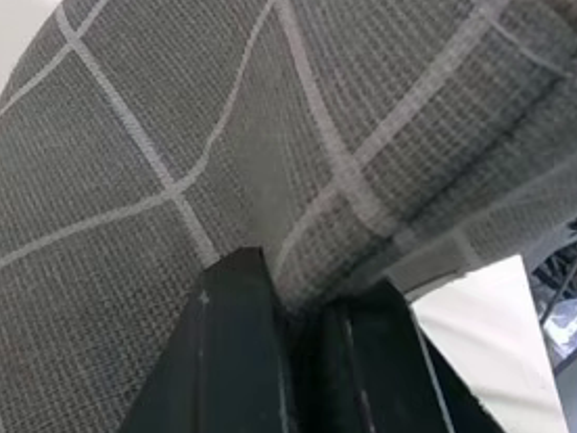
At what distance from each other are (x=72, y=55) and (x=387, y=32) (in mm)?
68

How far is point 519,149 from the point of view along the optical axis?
7.4cm

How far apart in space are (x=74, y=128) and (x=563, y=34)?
0.078 meters

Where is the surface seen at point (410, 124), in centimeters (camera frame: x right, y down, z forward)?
(1.0, -0.8, 7.4)

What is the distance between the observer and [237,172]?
0.101 metres

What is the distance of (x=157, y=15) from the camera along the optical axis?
126 millimetres

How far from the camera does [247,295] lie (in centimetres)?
7.3

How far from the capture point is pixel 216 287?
7.4 cm

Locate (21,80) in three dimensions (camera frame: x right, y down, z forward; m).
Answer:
(-0.047, -0.024, 0.142)

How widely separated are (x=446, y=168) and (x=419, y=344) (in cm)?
1.5

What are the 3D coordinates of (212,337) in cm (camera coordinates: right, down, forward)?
(-0.7, 1.0, 6.9)

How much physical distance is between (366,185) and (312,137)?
0.034 feet

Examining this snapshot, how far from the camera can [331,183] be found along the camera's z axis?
7.7cm

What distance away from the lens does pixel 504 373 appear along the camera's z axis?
0.316 m

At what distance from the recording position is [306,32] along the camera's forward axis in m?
0.095

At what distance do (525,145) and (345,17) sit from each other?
25 mm

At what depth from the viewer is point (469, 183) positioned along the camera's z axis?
7.5 cm
